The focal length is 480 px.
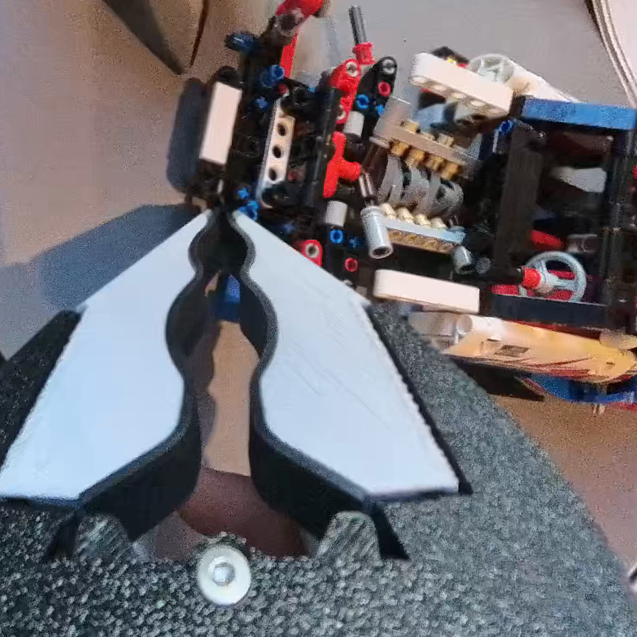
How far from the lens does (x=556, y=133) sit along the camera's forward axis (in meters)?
0.187

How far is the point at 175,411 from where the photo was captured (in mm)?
74

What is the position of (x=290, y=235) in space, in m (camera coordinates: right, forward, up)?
(-0.011, 0.161, 0.029)

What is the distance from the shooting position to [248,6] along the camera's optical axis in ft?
0.547

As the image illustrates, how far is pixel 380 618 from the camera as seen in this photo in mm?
54

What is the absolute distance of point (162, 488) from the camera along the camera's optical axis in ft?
0.231

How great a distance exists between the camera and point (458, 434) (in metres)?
0.079

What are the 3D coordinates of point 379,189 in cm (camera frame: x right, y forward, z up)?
(1.9, 17.1, 4.6)

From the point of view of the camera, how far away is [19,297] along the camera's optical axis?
0.447ft

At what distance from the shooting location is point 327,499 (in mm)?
72

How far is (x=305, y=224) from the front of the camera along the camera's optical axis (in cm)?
16.3
